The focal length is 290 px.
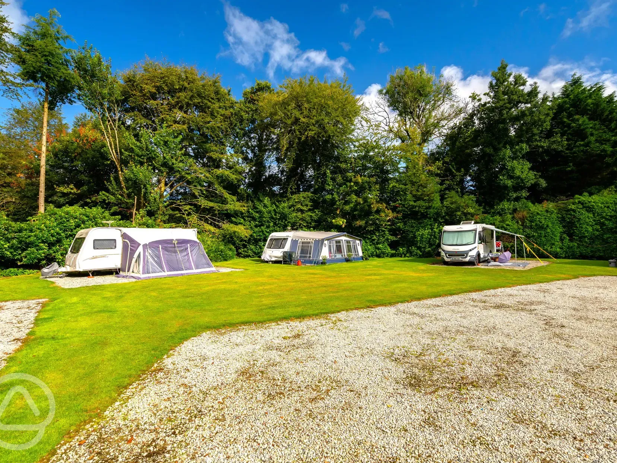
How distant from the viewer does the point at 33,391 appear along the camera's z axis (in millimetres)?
3100

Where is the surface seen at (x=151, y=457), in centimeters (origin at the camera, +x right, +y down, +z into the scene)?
(-117, 168, 218)

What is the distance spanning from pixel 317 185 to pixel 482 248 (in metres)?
13.2

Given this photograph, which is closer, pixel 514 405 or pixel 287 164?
pixel 514 405

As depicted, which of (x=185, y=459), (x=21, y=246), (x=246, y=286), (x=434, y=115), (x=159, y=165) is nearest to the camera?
(x=185, y=459)

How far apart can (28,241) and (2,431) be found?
1410cm

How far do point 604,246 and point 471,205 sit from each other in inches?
275

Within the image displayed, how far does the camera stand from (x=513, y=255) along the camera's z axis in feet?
63.5

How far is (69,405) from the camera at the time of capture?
2851mm

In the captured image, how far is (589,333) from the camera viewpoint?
4665 millimetres

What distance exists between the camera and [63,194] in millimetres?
20299

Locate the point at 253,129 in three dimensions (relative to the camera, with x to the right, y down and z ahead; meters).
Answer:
(-4.73, -8.73, 25.09)

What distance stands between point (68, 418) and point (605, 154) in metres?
29.2

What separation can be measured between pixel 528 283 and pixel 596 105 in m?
21.1

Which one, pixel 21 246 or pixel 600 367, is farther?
pixel 21 246

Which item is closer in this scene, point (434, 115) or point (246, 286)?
point (246, 286)

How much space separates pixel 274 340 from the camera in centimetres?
465

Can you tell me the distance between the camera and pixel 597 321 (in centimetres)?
533

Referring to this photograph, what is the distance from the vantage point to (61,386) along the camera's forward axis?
10.5ft

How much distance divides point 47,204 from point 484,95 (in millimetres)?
32623

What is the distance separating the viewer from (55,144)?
20.0 meters

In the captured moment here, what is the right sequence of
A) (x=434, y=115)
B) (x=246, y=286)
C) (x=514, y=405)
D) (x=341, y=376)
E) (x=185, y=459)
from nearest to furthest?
(x=185, y=459) → (x=514, y=405) → (x=341, y=376) → (x=246, y=286) → (x=434, y=115)

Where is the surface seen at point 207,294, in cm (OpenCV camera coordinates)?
(-291, 181, 841)
